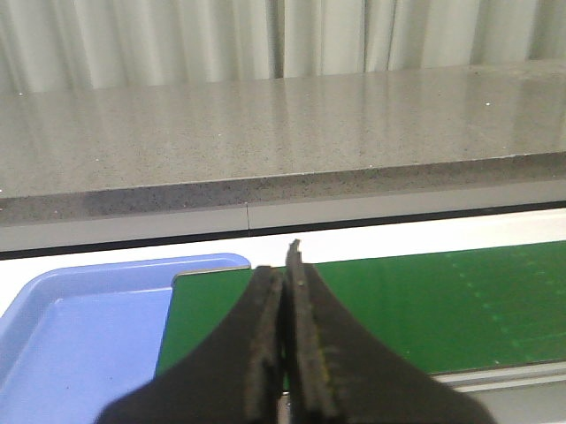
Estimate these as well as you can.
### Is point <154, 18> farther from the camera than point <348, 237>, or is it the other way around?
point <154, 18>

### Is point <334, 374> farther from the camera than point <322, 36>, or is it the other way around?
point <322, 36>

### How far is point <201, 73> from me, looking through this camera?
~1136 millimeters

### What's the camera's distance to point <378, 70>?
~1165 millimeters

### Depth reading at point <548, 18>?
~1155 millimeters

